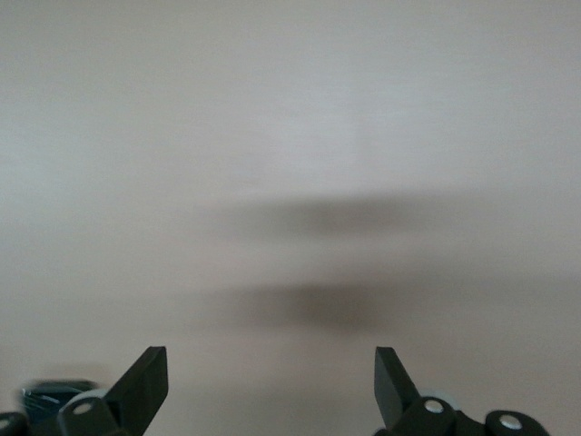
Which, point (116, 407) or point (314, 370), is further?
point (314, 370)

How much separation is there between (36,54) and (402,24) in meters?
0.298

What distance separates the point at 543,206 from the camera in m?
0.259

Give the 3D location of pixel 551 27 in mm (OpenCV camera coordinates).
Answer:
(177, -133, 239)

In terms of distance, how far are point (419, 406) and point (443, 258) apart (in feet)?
0.625

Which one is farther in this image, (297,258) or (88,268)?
(88,268)

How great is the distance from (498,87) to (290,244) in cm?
19.3

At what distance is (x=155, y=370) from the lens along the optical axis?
13.8cm

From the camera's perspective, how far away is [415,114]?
0.261 metres

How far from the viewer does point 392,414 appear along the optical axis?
0.120 metres

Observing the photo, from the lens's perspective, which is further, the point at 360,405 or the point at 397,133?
the point at 360,405

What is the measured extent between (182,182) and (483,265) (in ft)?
0.825

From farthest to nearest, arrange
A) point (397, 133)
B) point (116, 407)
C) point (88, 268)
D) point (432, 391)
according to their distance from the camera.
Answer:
point (88, 268), point (432, 391), point (397, 133), point (116, 407)

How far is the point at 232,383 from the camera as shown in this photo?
319 mm

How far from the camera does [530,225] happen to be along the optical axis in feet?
0.860

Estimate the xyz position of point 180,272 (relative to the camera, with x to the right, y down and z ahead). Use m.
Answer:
(-0.100, 0.045, 0.309)

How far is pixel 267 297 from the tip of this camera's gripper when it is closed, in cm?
13.8

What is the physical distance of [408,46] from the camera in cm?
25.4

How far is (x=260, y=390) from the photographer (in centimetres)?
31.6

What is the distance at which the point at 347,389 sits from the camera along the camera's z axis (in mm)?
304

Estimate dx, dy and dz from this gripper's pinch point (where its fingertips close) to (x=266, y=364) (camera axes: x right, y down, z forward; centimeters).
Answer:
(-1.4, 6.4, 14.7)

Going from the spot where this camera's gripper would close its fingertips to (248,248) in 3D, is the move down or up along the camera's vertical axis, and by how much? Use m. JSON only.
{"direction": "up", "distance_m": 0.040}

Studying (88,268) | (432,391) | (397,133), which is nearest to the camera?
(397,133)

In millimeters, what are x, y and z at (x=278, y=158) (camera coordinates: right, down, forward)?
(-12, -51, 281)

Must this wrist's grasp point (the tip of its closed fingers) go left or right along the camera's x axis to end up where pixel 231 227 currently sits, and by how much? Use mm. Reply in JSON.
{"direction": "left", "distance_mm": 42}

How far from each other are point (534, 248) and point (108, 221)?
0.350 metres

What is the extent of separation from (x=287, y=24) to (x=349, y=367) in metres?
0.280
